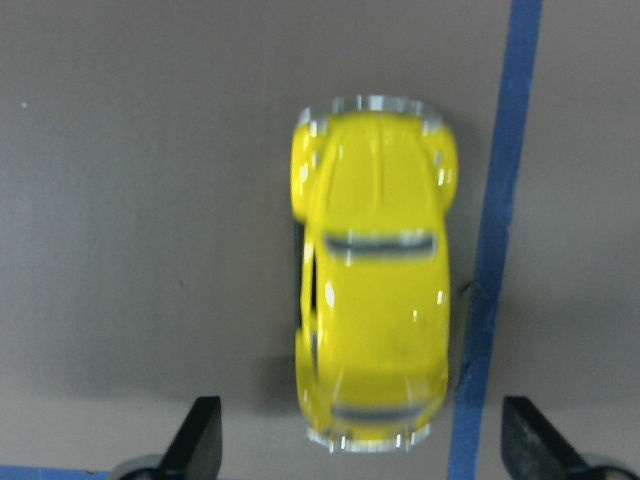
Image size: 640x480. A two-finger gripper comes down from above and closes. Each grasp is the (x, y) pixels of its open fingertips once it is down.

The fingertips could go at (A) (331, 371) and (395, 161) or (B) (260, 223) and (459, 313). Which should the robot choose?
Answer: B

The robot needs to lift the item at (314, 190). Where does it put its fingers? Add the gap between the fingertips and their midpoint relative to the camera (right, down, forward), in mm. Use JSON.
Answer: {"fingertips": [[268, 275], [464, 278]], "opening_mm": 62, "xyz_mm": [14, 11, 147]}

